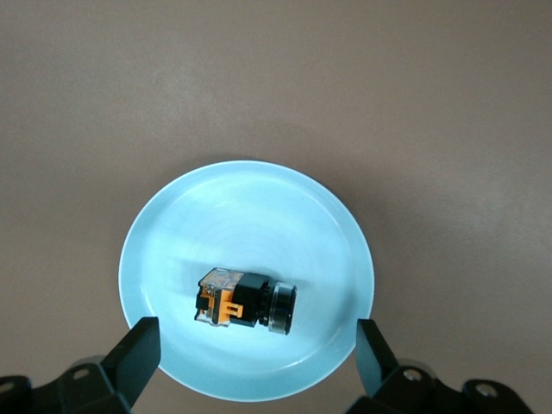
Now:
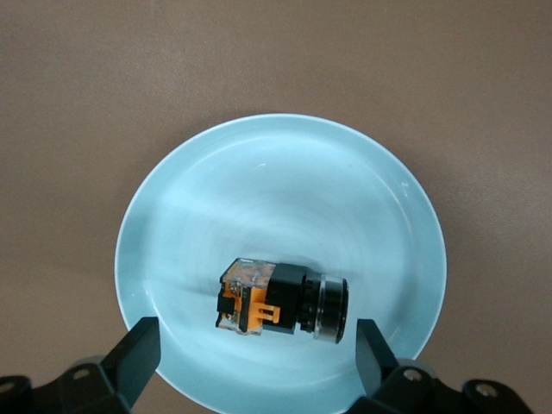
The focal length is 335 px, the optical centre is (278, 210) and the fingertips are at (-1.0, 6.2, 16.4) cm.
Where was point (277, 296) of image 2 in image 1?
[241, 297]
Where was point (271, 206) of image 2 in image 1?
[240, 228]
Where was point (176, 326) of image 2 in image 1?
[163, 319]
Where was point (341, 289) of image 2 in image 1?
[289, 293]
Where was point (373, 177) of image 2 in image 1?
[319, 208]
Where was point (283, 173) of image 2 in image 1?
[250, 203]
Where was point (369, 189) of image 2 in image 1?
[317, 217]
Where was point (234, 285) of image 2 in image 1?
[209, 288]
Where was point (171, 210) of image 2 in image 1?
[164, 229]
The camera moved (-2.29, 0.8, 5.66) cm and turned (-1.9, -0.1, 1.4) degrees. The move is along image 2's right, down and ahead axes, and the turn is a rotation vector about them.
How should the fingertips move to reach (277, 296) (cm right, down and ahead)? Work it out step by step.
In image 1: (241, 297)
Lens distortion: small
Corrected for the turn = (241, 297) rotated by (1.9, 0.1, -1.4) degrees = (244, 286)
Shift in x = 244 - 277 = -33 px
Pixels from centre = 244 - 278 = -34 px
Depth = (focal length * move right - pixels from centre * move ahead) / shift = (335 * (-2.29) - (-34) * 5.66) / (-33) = (-767.15 - (-192.44)) / (-33) = -574.71 / (-33) = 17.4 cm
Right of the camera = (x - centre x) * depth / focal length = (277 - 278) * 17.4 / 335 = -0.1 cm
Down from the camera = (y - centre y) * depth / focal length = (296 - 210) * 17.4 / 335 = 4.5 cm
From the fingertips = (right, down, depth) - fingertips = (-0.1, 4.5, 17.4) - (-1.0, 6.2, 16.4) = (0.9, -1.7, 1.0) cm
Between the fingers? maybe
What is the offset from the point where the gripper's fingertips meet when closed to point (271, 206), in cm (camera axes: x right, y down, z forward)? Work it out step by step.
In image 1: (240, 228)
Lens distortion: small
Corrected for the turn = (240, 228) rotated by (1.9, 0.1, -1.4) degrees = (241, 218)
Shift in x = 241 - 271 = -30 px
Pixels from centre = 241 - 278 = -37 px
Depth = (focal length * move right - pixels from centre * move ahead) / shift = (335 * (-2.29) - (-37) * 5.66) / (-30) = (-767.15 - (-209.42)) / (-30) = -557.73 / (-30) = 18.6 cm
Right of the camera = (x - centre x) * depth / focal length = (271 - 278) * 18.6 / 335 = -0.4 cm
Down from the camera = (y - centre y) * depth / focal length = (206 - 210) * 18.6 / 335 = -0.2 cm
From the fingertips = (right, down, depth) - fingertips = (-0.4, -0.2, 18.6) - (-1.0, 6.2, 16.4) = (0.6, -6.4, 2.2) cm
Between the fingers? no
